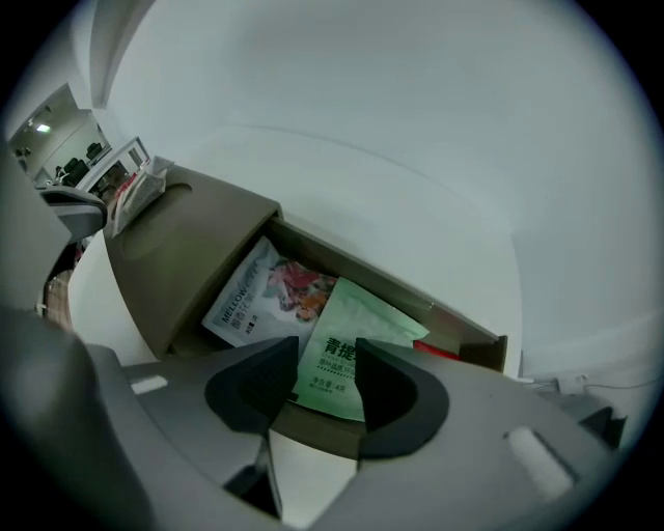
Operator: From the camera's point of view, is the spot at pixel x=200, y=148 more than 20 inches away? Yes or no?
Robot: no
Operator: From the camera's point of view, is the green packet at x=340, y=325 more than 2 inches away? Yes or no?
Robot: yes
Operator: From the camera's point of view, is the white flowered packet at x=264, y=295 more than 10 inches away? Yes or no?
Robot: no
